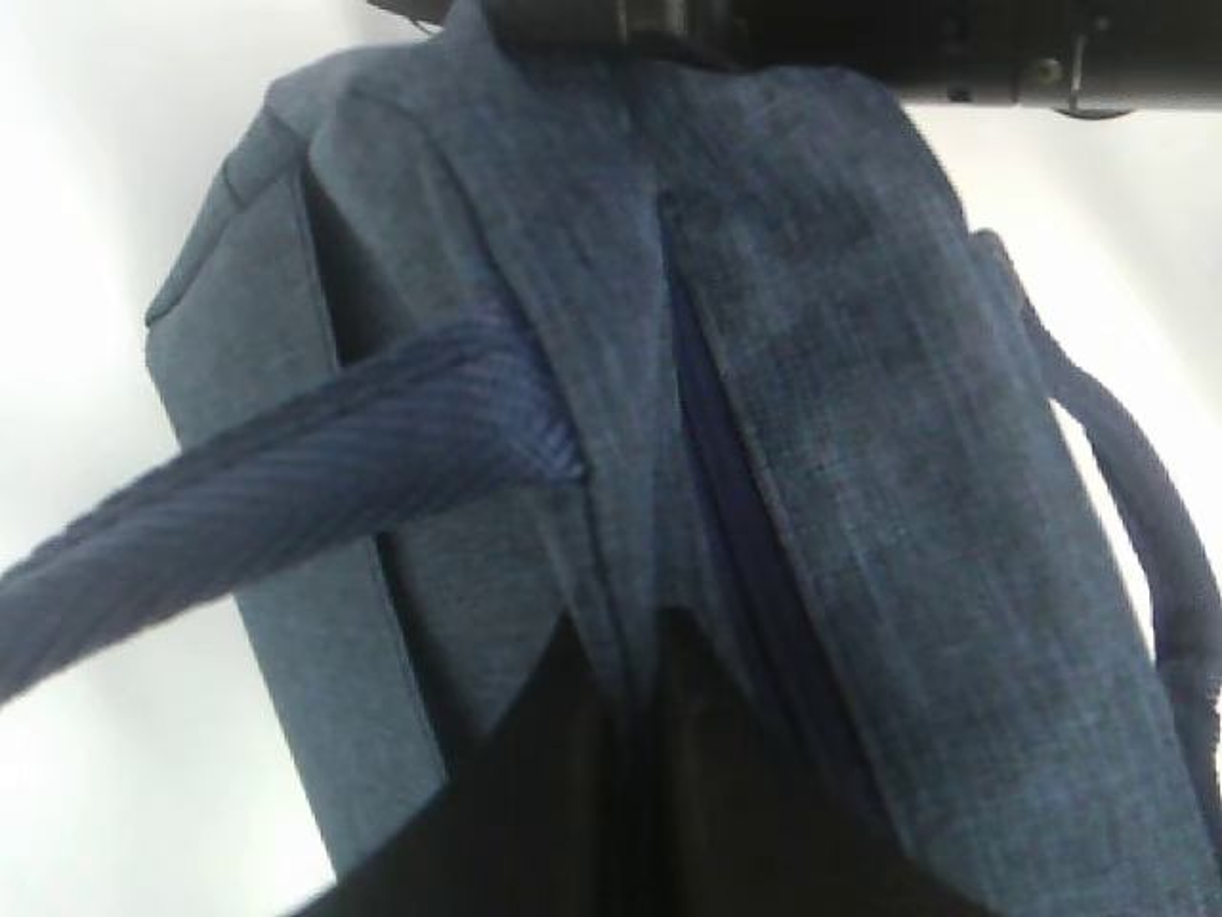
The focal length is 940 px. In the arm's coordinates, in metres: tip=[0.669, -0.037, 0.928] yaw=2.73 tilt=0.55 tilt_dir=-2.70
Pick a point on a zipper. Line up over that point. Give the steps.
Zipper: at (716, 480)
Going straight down, the gripper lands at: (415, 559)
Error right in the image: about 0.002 m
Error up in the image: about 0.025 m
Image right, in the arm's axes = (cos(yaw), sin(yaw)) = (cos(2.73), sin(2.73)) = (-0.916, 0.400)
Image up, in the arm's axes = (-sin(yaw), cos(yaw)) = (-0.400, -0.916)
Move = error right * image right + error up * image up = 0.002 * (-0.916, 0.400) + 0.025 * (-0.400, -0.916) = (-0.012, -0.022) m
New position = tip + move = (0.669, -0.037) + (-0.012, -0.022) = (0.657, -0.059) m
Distance to move = sqrt((-0.012)^2 + (-0.022)^2) = 0.025 m
Lined up already (within 0.02 m)? 0.025 >= 0.02, so no
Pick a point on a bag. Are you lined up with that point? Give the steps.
Bag: at (860, 383)
Going straight down, the gripper lands at: (415, 559)
Error right in the image: about 0.018 m
Error up in the image: about 0.036 m
Image right, in the arm's axes = (cos(yaw), sin(yaw)) = (cos(2.73), sin(2.73)) = (-0.916, 0.400)
Image up, in the arm's axes = (-sin(yaw), cos(yaw)) = (-0.400, -0.916)
Move = error right * image right + error up * image up = 0.018 * (-0.916, 0.400) + 0.036 * (-0.400, -0.916) = (-0.031, -0.026) m
New position = tip + move = (0.669, -0.037) + (-0.031, -0.026) = (0.638, -0.063) m
Distance to move = sqrt((-0.031)^2 + (-0.026)^2) = 0.040 m
Lined up (within 0.02 m)? 0.040 >= 0.02, so no
